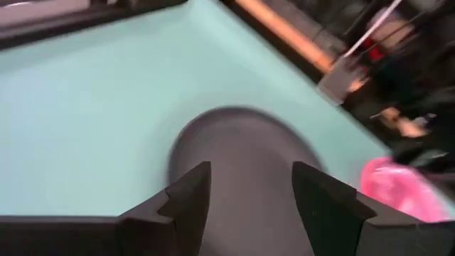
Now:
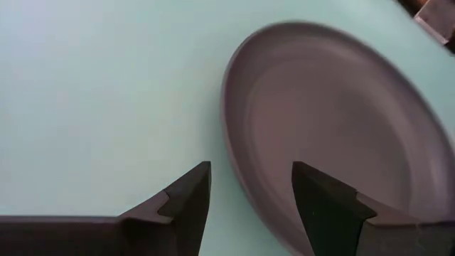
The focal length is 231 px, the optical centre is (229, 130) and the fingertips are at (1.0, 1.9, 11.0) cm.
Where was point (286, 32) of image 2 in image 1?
[221, 114]
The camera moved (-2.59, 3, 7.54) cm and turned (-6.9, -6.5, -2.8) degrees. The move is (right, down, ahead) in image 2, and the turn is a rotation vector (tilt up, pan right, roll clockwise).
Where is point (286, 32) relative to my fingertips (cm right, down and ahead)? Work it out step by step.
In image 1: (221, 114)
Lens distortion: small
Corrected for the turn = (221, 114) rotated by (6.9, 6.5, 2.8) degrees = (249, 86)
Shift in y = 86 − 32 = 54 px
Pixels from centre = 86 − 130 = -44 px
Depth = (focal length × move down − pixels from centre × move ahead) / shift = (231 × 3 − (-44) × 7.54) / 54 = (693 − (-331.76)) / 54 = 1024.76 / 54 = 19.0 cm
Right of the camera = (x − centre x) × depth / focal length = (286 − 229) × 19.0 / 231 = 4.7 cm
Down from the camera = (y − centre y) × depth / focal length = (32 − 130) × 19.0 / 231 = -8.1 cm
From the fingertips = (right, down, depth) − fingertips = (4.7, -8.1, 19.0) − (1.0, 1.9, 11.0) = (3.7, -10.0, 8.0) cm
If I closed now, would that point be between the fingertips? no
